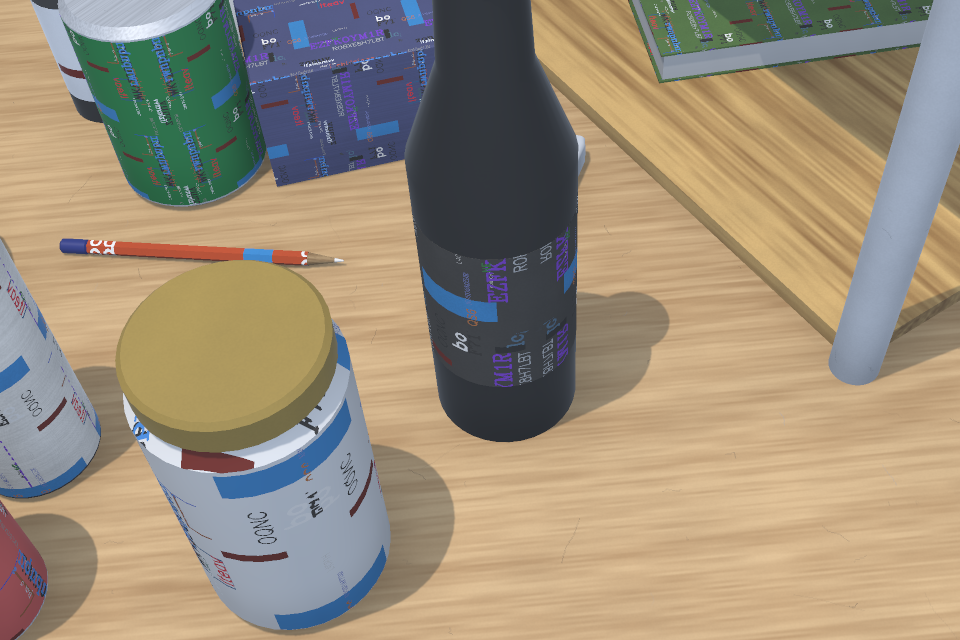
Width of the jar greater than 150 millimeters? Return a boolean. false
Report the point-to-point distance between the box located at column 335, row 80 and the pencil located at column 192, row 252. about 107 millimeters
